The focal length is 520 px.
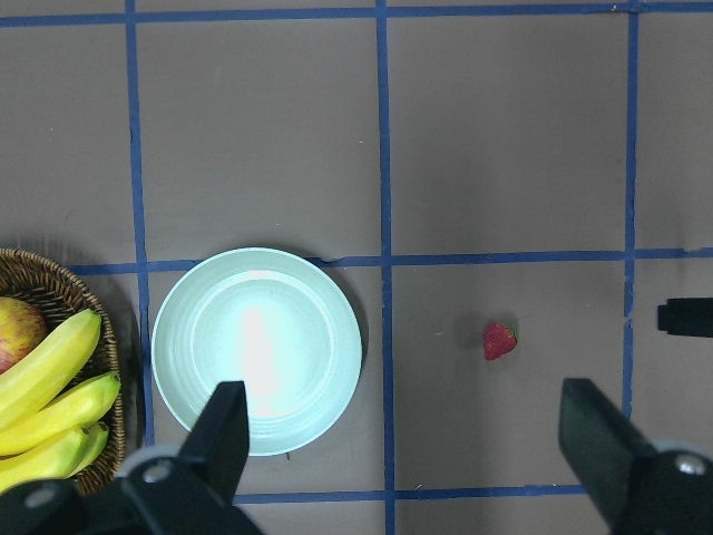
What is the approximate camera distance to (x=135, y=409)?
1.700 ft

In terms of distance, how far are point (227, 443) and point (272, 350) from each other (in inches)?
15.40

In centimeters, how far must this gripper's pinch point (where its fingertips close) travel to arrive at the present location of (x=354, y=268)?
35.3

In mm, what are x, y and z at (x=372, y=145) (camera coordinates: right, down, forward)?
(7, -115, 501)

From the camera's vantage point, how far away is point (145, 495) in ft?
0.304

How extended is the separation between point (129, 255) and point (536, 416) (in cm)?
43.2

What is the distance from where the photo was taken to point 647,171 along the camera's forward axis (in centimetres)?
50.5

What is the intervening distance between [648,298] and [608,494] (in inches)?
18.07

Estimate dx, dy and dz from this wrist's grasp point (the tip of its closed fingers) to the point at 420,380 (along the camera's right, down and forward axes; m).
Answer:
(0.043, 0.076, 0.359)

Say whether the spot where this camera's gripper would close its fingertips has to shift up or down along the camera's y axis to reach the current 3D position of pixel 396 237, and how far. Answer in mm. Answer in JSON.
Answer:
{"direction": "up", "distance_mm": 65}

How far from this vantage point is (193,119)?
498 mm

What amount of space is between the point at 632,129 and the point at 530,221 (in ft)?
0.429

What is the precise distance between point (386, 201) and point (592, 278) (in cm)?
21.6

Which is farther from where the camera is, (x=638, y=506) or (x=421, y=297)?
(x=421, y=297)

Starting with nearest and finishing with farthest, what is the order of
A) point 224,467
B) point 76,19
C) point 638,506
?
point 638,506, point 224,467, point 76,19

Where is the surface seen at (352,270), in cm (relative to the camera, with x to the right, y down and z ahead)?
(-1.3, 0.5, 51.0)

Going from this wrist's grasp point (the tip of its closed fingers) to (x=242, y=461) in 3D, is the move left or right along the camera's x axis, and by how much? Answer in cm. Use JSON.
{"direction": "left", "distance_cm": 4.5}

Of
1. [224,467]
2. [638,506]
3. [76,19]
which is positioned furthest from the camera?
[76,19]

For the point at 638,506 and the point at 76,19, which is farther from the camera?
the point at 76,19

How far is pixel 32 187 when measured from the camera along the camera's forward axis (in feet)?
1.646

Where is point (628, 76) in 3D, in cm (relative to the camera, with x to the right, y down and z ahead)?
(25.3, -18.1, 49.8)

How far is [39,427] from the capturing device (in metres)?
0.449

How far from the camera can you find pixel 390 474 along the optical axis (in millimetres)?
525

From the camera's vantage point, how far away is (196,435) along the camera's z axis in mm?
115

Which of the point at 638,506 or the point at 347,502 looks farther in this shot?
the point at 347,502

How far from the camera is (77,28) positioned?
1.613 feet

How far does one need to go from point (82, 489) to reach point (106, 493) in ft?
1.587
